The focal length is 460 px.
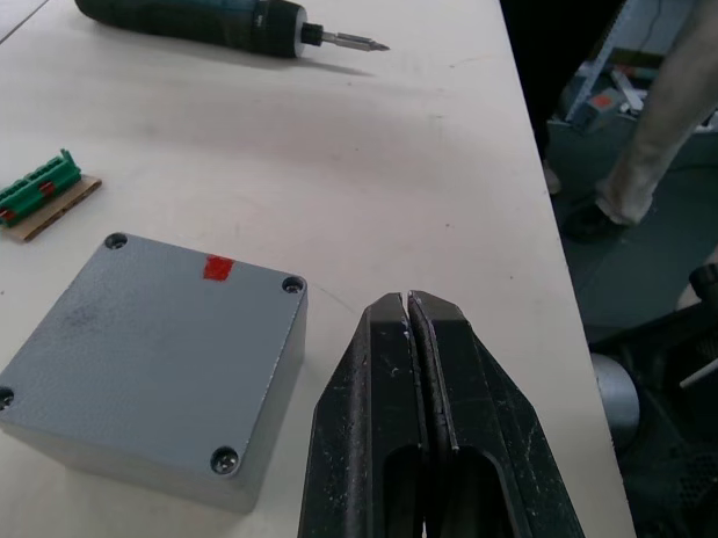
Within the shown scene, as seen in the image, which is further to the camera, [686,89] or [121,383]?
[686,89]

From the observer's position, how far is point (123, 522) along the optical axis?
161 mm

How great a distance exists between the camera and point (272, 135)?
11.79 inches

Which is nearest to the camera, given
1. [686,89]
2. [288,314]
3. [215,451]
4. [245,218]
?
[215,451]

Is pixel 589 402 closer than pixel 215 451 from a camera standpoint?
No

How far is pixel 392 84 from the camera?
35.3cm

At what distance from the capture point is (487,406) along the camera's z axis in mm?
63

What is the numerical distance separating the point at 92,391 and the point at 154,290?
0.122 ft

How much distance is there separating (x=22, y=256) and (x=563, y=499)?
258 mm

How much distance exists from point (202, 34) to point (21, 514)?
0.318 meters

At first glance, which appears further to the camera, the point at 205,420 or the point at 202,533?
the point at 202,533

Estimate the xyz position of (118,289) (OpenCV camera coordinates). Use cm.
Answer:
(-8.1, 0.7, 15.3)

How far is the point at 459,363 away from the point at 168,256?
0.127 meters

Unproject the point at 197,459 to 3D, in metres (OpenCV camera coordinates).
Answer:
(-0.044, 0.052, 0.123)

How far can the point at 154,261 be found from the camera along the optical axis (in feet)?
0.530

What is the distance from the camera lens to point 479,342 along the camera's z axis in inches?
2.94

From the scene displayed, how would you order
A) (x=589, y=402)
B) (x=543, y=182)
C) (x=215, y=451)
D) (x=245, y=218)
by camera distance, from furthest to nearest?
(x=543, y=182)
(x=245, y=218)
(x=589, y=402)
(x=215, y=451)

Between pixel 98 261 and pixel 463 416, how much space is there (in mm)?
146

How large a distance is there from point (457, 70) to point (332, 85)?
11.4 cm

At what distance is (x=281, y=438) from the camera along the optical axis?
184 mm

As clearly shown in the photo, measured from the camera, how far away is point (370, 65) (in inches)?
14.35

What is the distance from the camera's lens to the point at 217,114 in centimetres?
30.5

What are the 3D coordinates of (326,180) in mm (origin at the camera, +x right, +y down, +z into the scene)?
(-20, -54, 281)
